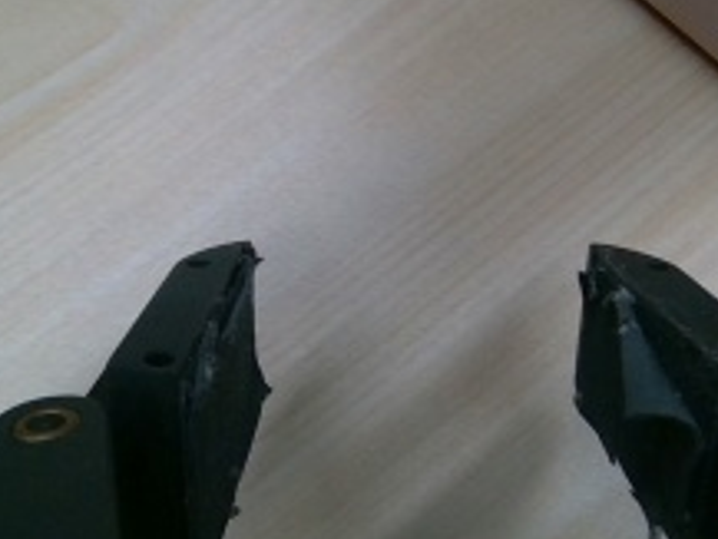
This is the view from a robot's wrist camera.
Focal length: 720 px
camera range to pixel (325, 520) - 11.2 cm.
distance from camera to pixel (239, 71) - 14.0 cm.
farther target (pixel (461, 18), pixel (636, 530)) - Pixel (461, 18).
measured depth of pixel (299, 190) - 13.1 cm.
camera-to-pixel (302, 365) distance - 12.0 cm.
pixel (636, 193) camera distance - 13.0 cm.
